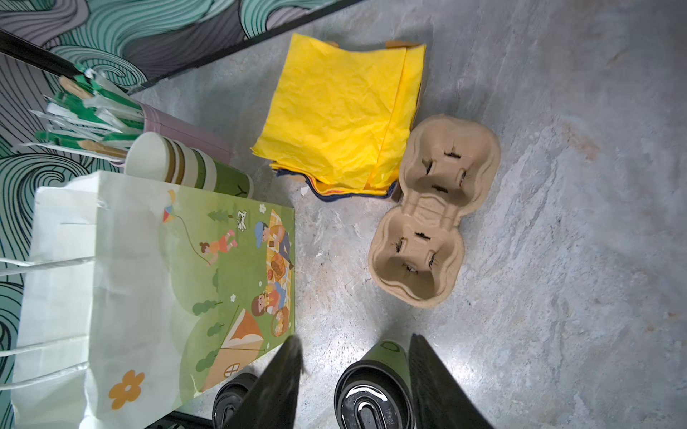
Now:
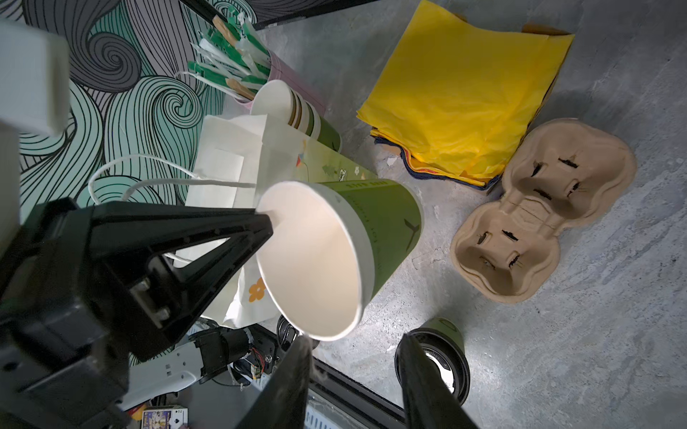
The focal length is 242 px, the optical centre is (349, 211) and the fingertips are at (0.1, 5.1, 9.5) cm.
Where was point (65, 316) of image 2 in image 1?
out of view
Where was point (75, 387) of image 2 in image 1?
out of view
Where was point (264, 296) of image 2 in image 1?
[142, 393]
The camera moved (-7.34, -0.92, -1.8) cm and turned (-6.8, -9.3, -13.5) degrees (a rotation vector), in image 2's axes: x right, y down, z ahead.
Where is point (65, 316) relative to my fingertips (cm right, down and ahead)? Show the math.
In image 1: out of view, so can't triangulate
Depth by eye ≈ 7.6 cm
Right of the camera ≈ -9.0 cm
Down from the camera ≈ 3.1 cm
Offset = (right, down, depth) - fingertips = (-9.0, 3.1, 7.6) - (0.1, 5.1, 9.5) = (-9.1, -2.0, -1.9) cm
Between the fingers? no
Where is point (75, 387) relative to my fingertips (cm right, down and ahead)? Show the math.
In image 1: out of view, so can't triangulate
Depth by eye ≈ 8.6 cm
Right of the camera ≈ -9.8 cm
Down from the camera ≈ 5.8 cm
Offset = (right, down, depth) - fingertips = (-9.8, 5.8, 8.6) - (0.1, 5.1, 9.5) = (-9.9, 0.7, -0.9) cm
Between the fingers? no
